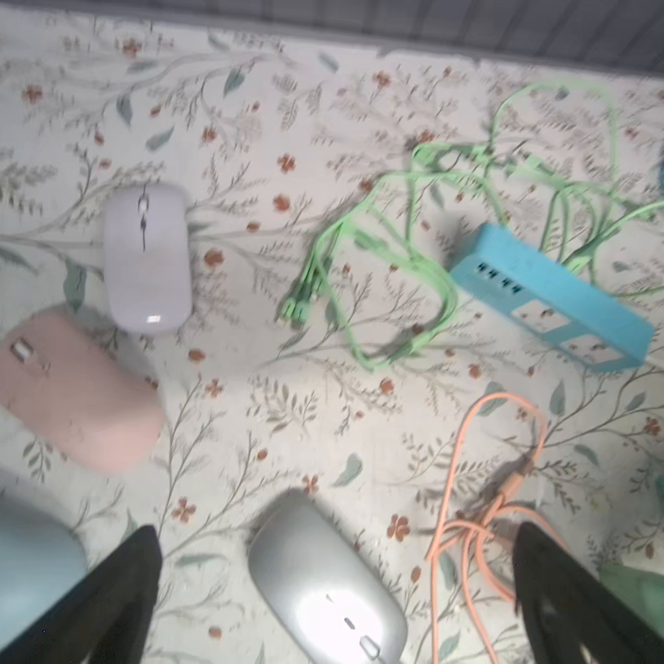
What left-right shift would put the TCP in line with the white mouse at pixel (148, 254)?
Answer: For the fingers to line up with the white mouse at pixel (148, 254), the hand should shift 5.1 inches to the left.
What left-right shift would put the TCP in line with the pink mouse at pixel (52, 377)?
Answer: For the fingers to line up with the pink mouse at pixel (52, 377), the hand should shift 6.5 inches to the left.
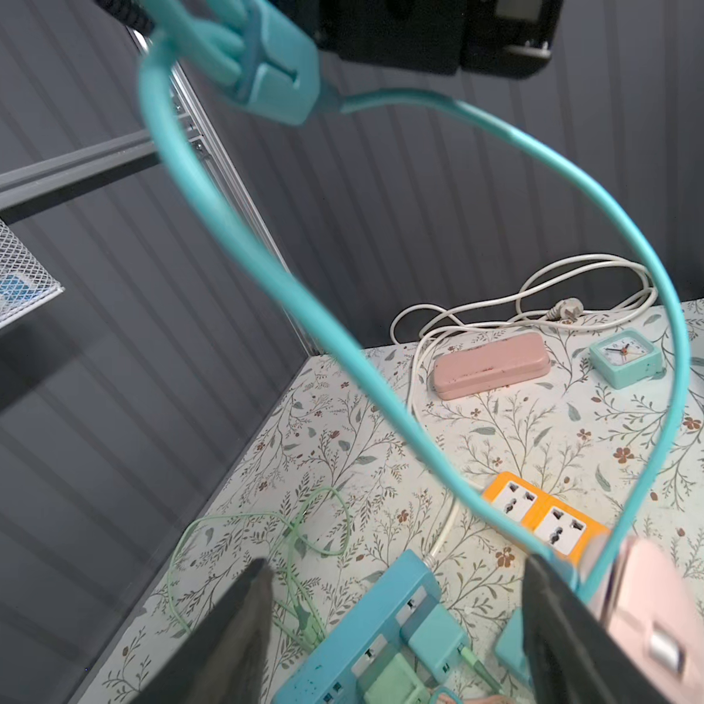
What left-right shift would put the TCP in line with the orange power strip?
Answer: For the fingers to line up with the orange power strip, the hand should shift 5.6 inches to the right.
